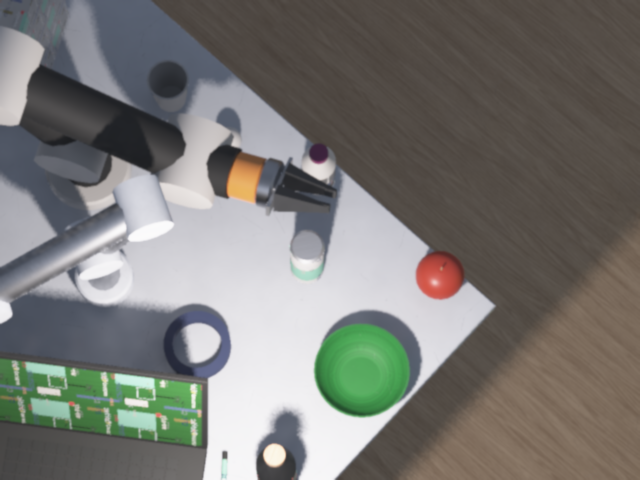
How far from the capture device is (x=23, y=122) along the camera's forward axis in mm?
3157

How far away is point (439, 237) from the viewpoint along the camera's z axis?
4.40m

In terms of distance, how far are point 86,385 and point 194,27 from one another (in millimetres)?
1477

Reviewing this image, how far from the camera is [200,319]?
3.37 meters

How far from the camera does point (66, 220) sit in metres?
3.43

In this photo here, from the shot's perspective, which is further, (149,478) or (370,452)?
(370,452)

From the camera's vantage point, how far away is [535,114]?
4472 mm

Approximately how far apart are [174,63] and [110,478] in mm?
657

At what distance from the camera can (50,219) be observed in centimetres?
343.4

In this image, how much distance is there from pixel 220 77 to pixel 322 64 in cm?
102.0

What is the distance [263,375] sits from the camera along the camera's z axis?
336.9cm

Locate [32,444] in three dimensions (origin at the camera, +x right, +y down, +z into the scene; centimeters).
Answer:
(-44.2, 31.4, 332.7)

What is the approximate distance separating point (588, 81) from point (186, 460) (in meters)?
1.55

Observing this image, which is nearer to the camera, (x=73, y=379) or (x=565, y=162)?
(x=73, y=379)

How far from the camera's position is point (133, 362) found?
337.3 cm

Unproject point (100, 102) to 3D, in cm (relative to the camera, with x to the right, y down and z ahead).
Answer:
(-31.9, -20.0, 315.0)

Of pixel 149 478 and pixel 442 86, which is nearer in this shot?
pixel 149 478
